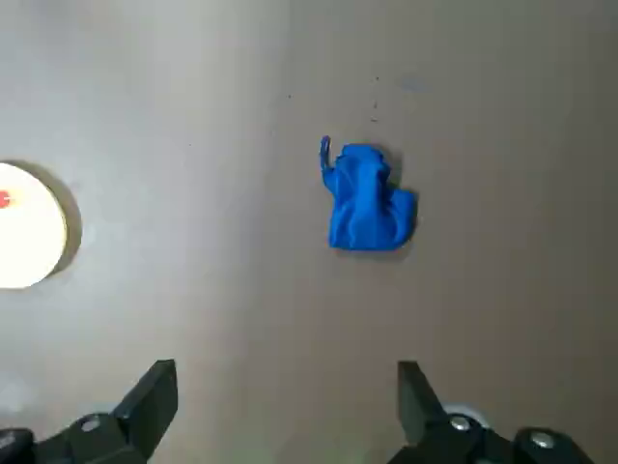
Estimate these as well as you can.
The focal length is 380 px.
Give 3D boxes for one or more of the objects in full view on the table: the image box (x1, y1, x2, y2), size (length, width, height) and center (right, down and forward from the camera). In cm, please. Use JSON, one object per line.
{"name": "blue cloth pouch", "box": [320, 136, 416, 250], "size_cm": [15.5, 12.4, 3.6], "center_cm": [8.3, -5.0, 51.5]}

